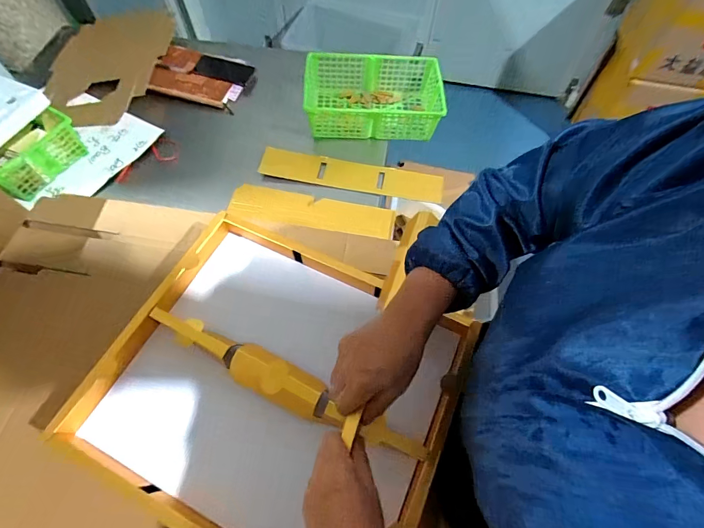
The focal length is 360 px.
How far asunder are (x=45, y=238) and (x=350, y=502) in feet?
2.382

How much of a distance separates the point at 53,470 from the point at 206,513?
0.269 m

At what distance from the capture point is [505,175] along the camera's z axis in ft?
1.304

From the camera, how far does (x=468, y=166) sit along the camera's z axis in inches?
70.21

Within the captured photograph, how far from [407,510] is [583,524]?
0.268m

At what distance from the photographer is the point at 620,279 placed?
0.233 m

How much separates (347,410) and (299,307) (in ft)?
0.805

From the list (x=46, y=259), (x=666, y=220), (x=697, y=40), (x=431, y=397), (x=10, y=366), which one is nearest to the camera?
(x=666, y=220)

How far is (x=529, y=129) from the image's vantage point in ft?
6.163

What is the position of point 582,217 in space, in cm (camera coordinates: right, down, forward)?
(19.4, -3.9, 30.1)

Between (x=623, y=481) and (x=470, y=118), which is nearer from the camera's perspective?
(x=623, y=481)

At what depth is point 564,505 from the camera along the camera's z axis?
212mm

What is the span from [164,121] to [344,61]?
47.7 centimetres

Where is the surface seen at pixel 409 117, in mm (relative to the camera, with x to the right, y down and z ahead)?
(136, -348, 849)

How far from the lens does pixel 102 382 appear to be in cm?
47.8

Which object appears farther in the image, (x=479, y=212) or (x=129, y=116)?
(x=129, y=116)

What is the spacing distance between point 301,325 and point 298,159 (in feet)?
1.458

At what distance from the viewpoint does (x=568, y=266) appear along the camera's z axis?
0.270 m

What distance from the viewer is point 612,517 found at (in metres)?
0.191

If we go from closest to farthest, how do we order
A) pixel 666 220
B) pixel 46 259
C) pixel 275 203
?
1. pixel 666 220
2. pixel 46 259
3. pixel 275 203

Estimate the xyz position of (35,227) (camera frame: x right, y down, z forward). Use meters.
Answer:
(-0.606, -0.071, 0.688)

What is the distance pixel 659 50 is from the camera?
4.309ft
